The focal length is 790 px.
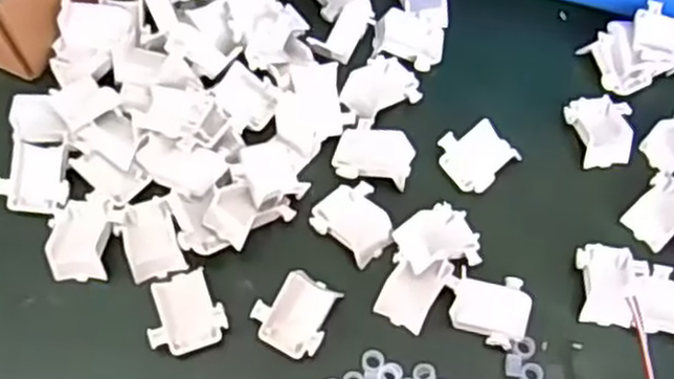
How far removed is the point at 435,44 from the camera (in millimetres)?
377

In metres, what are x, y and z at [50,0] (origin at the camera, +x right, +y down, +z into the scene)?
(-0.124, -0.082, 0.356)

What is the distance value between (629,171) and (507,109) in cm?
6.3

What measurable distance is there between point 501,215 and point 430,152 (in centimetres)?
4.3

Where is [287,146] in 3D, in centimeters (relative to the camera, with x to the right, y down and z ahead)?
(-2.1, -1.9, 35.1)

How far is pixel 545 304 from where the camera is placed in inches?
12.63

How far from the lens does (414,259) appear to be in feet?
1.058

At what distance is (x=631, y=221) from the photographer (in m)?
0.341

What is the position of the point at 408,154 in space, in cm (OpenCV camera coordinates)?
(3.3, -1.6, 35.3)

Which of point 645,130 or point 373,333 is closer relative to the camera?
point 373,333

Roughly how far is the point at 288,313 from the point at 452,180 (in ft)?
0.307

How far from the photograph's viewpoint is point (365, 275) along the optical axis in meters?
0.329

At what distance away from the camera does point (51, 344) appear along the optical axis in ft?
1.042

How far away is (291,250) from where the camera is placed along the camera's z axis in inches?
13.16

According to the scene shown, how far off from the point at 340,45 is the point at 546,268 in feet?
0.459

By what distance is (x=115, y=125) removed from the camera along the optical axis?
341mm

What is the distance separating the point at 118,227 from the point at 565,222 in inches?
7.48

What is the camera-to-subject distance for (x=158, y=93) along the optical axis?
0.343 meters

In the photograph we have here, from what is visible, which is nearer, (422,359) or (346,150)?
(422,359)
